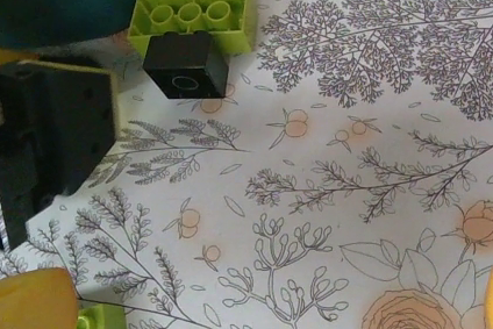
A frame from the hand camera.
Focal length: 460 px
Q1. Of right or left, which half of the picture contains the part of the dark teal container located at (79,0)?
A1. left

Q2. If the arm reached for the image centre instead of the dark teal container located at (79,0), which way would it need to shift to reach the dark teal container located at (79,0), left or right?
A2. left

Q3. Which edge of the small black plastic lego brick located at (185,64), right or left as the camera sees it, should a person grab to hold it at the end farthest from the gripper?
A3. left

